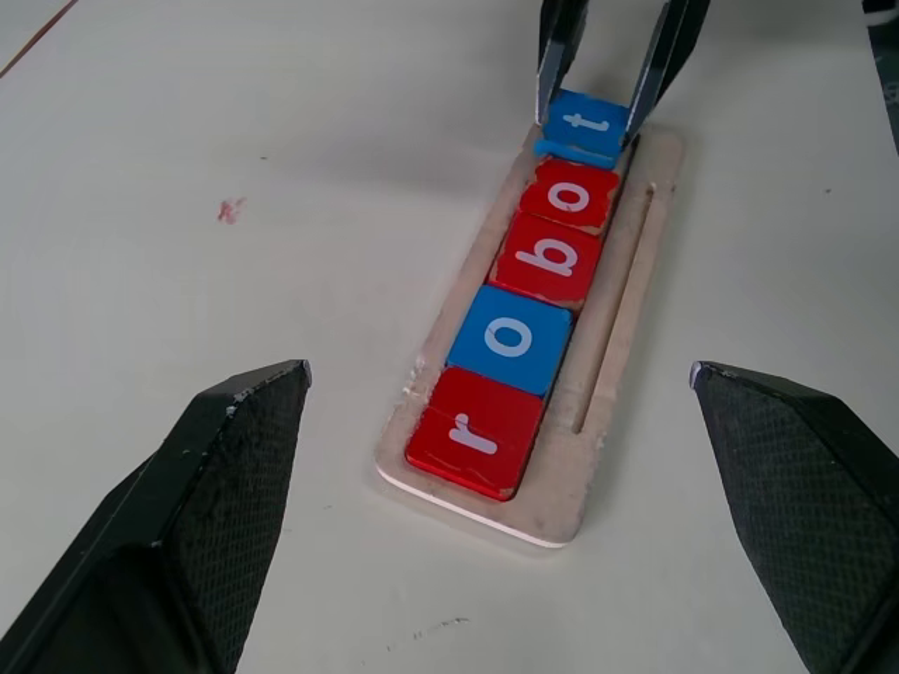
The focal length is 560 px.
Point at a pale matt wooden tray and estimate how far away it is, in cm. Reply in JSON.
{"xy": [544, 513], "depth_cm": 14.9}
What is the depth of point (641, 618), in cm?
13.9
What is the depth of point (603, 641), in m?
0.14
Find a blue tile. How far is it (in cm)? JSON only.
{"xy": [513, 336], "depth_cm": 16.9}
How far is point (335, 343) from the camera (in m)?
0.18
